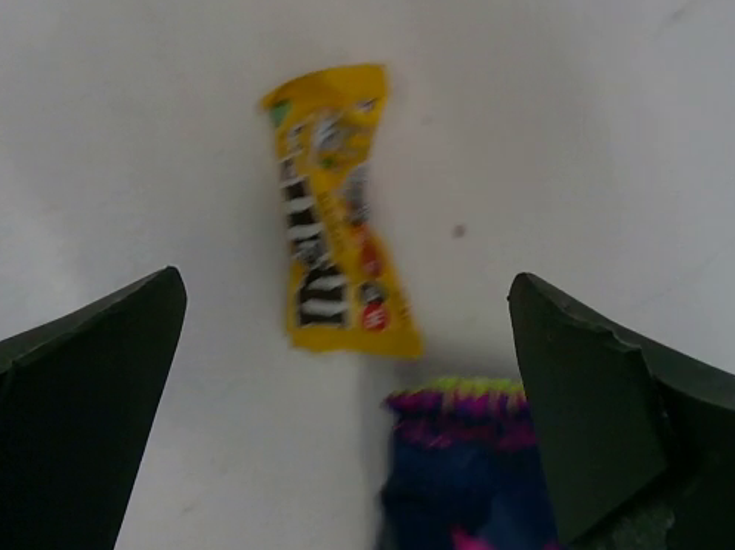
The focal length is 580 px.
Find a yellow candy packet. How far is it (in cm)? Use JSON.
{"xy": [348, 302], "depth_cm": 24.5}
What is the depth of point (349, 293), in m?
0.24
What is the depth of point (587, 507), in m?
0.10
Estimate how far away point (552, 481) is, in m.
0.12
